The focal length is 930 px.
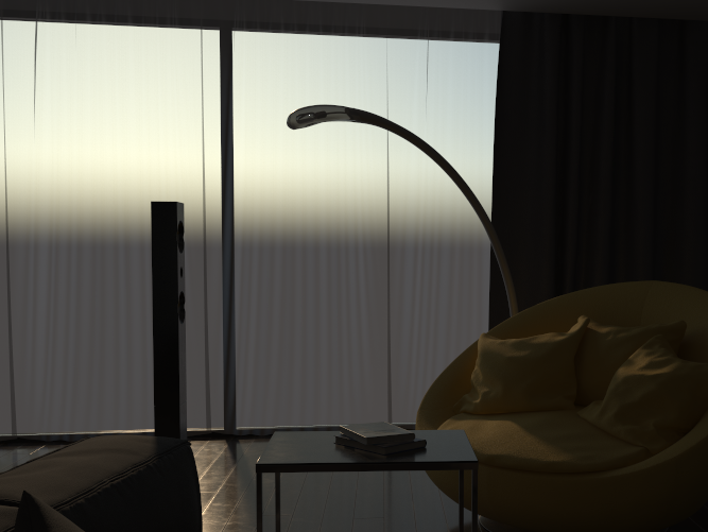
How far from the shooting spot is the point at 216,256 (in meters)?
5.73

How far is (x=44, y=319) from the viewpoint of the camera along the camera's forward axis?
567 cm

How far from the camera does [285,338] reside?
577 centimetres

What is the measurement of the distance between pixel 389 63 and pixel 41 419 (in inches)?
116

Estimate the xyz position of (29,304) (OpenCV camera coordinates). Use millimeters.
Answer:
(-1867, 228, 5665)

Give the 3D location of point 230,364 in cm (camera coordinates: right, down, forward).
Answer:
(-73, 60, 571)

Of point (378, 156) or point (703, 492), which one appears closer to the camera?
point (703, 492)

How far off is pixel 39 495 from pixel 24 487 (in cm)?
5

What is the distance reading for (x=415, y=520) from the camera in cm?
389

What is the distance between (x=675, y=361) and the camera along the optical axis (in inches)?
138

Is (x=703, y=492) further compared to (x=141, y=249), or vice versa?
(x=141, y=249)

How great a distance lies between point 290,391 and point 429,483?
1.47m

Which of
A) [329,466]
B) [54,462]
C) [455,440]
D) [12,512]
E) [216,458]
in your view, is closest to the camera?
[12,512]

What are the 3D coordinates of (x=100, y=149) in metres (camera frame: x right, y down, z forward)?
(-1.45, -0.67, 5.66)

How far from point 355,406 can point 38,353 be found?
1.86 metres

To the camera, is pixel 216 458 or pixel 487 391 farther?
pixel 216 458

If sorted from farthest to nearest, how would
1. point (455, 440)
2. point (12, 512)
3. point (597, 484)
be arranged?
point (597, 484), point (455, 440), point (12, 512)

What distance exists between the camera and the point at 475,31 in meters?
5.79

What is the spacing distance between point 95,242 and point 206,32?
1.40 metres

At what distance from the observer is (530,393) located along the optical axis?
3.87 metres

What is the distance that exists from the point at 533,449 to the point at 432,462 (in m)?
1.04

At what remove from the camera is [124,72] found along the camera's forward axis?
18.5 ft

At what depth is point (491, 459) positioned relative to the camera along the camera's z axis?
347 centimetres
